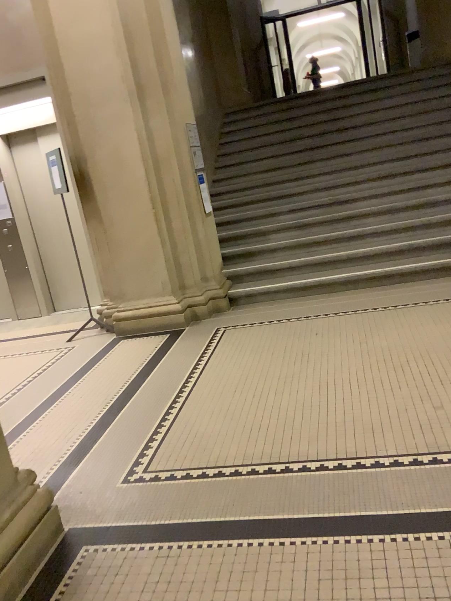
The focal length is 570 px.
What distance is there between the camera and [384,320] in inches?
174

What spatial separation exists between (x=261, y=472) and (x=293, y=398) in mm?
800

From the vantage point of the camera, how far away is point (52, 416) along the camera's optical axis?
3731 millimetres

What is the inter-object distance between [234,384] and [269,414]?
566 mm

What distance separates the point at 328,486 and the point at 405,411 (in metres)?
0.74

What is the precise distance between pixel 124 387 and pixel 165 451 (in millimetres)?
1148

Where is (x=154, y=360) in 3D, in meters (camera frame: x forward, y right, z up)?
(4.51, -0.56, -0.48)

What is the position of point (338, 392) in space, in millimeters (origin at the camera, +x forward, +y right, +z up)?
(3290, 650, -531)

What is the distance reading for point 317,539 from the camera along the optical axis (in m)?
2.11

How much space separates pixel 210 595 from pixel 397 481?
0.90 metres

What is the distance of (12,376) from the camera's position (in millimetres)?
4726

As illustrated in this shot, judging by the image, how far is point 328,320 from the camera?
4685 millimetres

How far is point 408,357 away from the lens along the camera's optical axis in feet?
11.8

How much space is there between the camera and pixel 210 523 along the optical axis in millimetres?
2329

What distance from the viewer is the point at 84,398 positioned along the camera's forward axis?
3.97 metres

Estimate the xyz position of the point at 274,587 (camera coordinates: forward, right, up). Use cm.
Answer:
(192, 16, -96)

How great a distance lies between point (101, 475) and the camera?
2.84 meters

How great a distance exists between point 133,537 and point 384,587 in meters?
1.01
